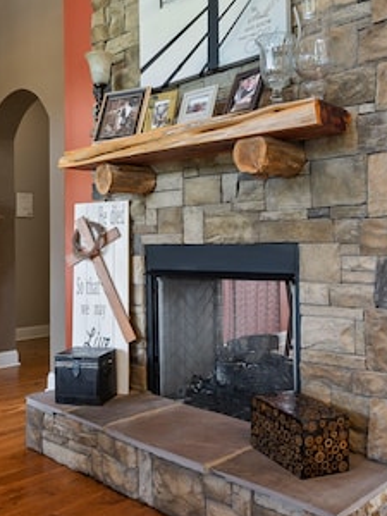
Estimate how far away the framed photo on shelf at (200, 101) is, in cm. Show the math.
Endpoints: (179, 104), (215, 104)
Physical span ≈ 15.8 cm
Span in the image = 215 − 179 = 36 px
Focal length ≈ 540 px
Distance from the camera = focal length × physical span / span in the image = 540 × 15.8 / 36 = 237.0 cm
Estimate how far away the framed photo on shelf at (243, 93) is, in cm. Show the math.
Endpoints: (250, 69), (240, 112)
Physical span ≈ 17.9 cm
Span in the image = √((250 − 240)² + (112 − 69)²) = 44 px
Distance from the camera = focal length × physical span / span in the image = 540 × 17.9 / 44 = 219.7 cm
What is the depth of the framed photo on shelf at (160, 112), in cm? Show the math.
Endpoints: (162, 91), (162, 127)
Physical span ≈ 17.5 cm
Span in the image = 127 − 91 = 36 px
Distance from the camera = focal length × physical span / span in the image = 540 × 17.5 / 36 = 262.5 cm
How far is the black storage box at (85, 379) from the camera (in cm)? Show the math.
Endpoints: (54, 376), (116, 376)
Physical span ≈ 29.2 cm
Span in the image = 116 − 54 = 62 px
Distance from the camera = focal length × physical span / span in the image = 540 × 29.2 / 62 = 254.3 cm
